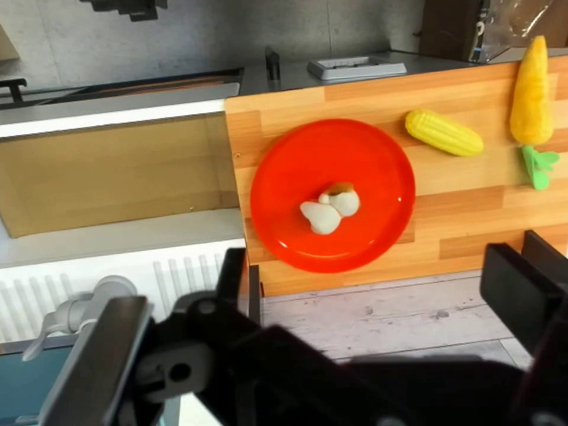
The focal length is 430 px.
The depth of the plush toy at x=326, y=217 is 0.49 m.
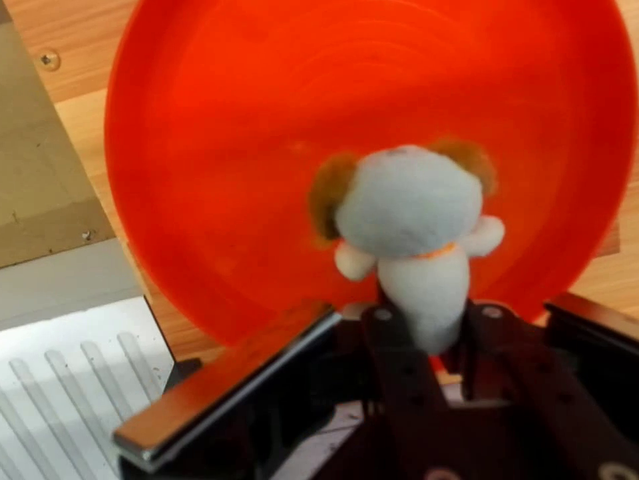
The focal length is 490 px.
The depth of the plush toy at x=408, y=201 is 0.13 m.
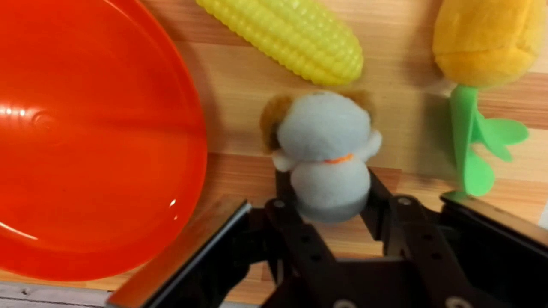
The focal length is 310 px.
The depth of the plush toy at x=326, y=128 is 0.13 m.
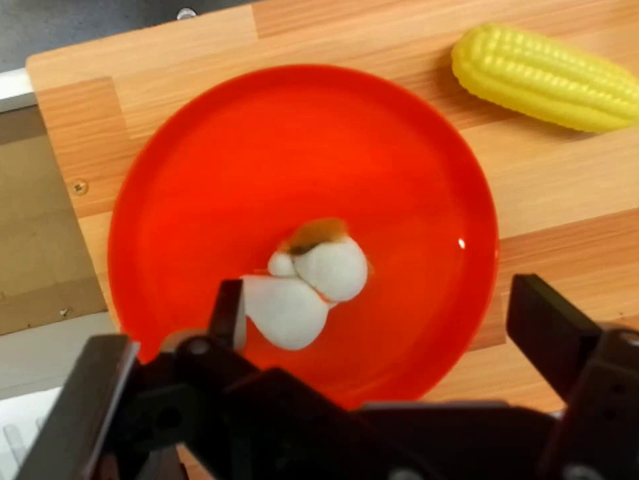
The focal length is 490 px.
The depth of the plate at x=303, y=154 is 0.25 m.
